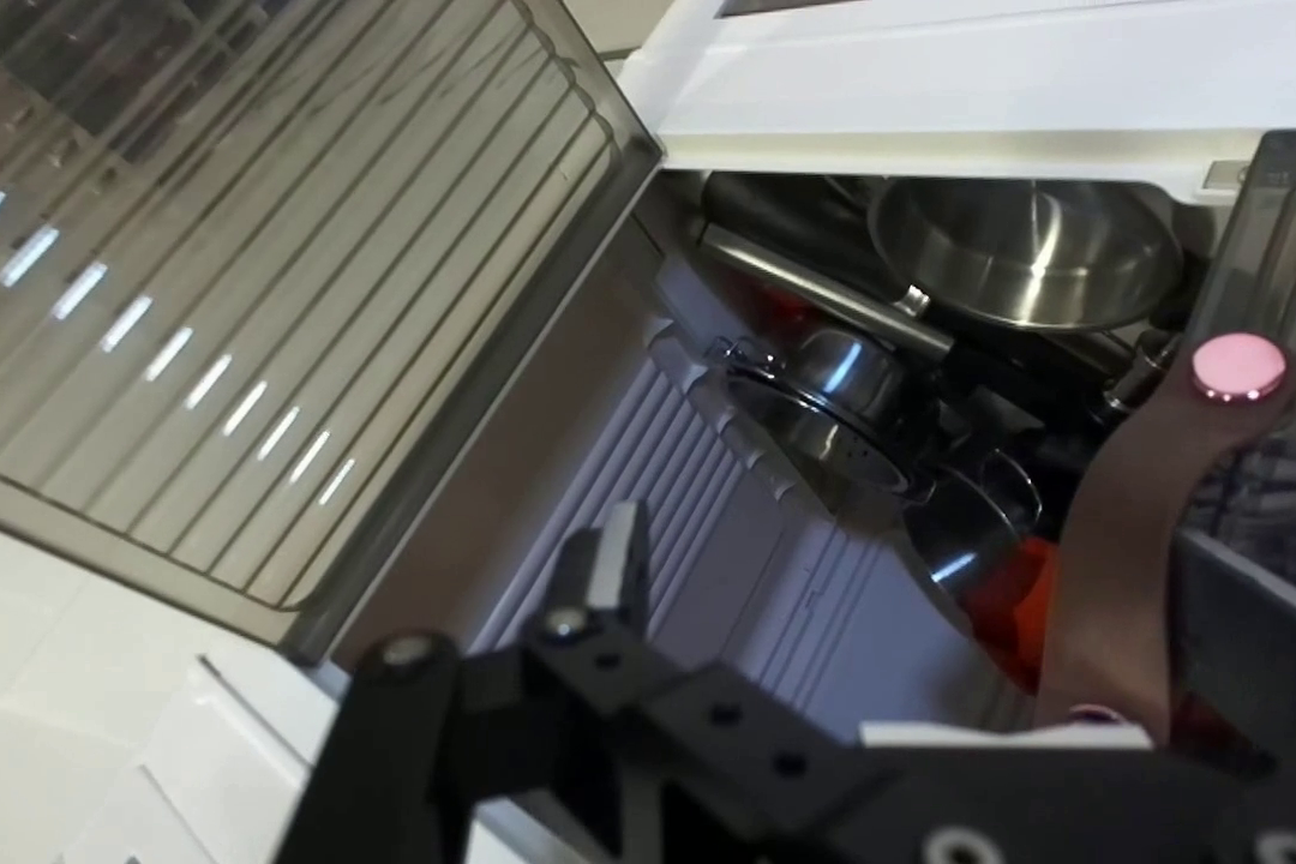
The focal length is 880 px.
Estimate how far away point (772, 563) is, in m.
0.522
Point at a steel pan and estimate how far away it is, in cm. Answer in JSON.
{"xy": [1018, 259], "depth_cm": 31.7}
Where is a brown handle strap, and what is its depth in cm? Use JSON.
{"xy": [1115, 553], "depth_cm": 15.3}
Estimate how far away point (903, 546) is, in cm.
50.1
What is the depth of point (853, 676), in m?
0.513
